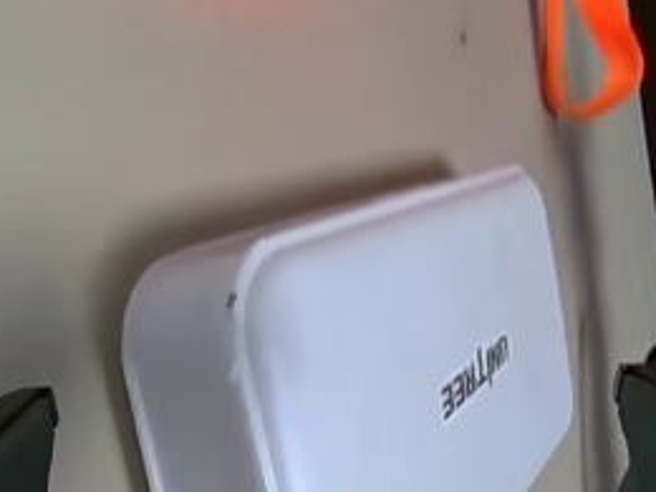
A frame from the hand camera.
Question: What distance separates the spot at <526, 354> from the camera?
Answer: Approx. 11 inches.

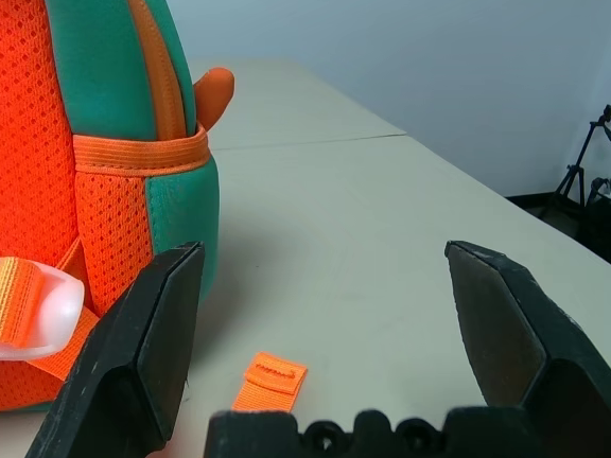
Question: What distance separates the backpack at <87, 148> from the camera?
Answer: Approx. 5 inches.

